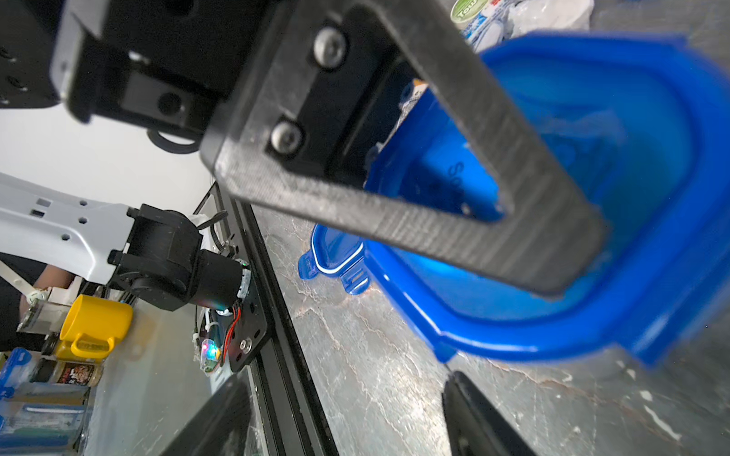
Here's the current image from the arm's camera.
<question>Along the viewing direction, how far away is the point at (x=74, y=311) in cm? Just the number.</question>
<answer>56.5</answer>
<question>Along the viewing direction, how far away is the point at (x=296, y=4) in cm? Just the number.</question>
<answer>6.2</answer>
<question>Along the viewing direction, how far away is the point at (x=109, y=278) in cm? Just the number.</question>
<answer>27.7</answer>
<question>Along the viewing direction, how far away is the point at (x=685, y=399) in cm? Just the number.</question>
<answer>14.8</answer>
